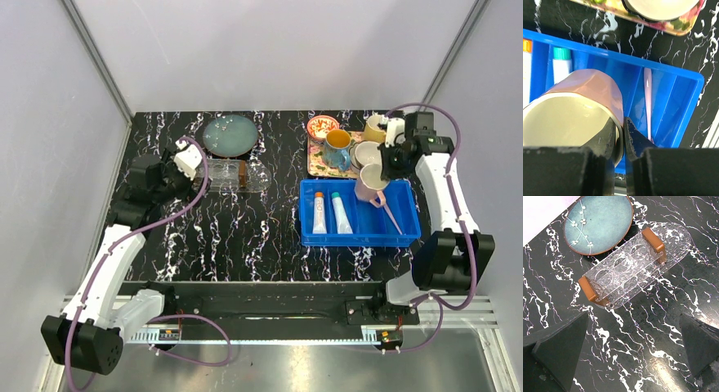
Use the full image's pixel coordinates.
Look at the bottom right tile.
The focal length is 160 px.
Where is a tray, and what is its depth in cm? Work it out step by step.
Location: (679, 240)
Edges: (622, 245), (650, 282)
Apparent span = √((650 − 622)² + (282 − 245)²) = 46 px
Actual span ≈ 11.1 cm
Depth = focal length × actual span / apparent span = 160 × 11.1 / 46 = 38.6 cm
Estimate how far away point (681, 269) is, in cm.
37.8
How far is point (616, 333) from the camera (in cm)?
38.2
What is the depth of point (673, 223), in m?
0.41
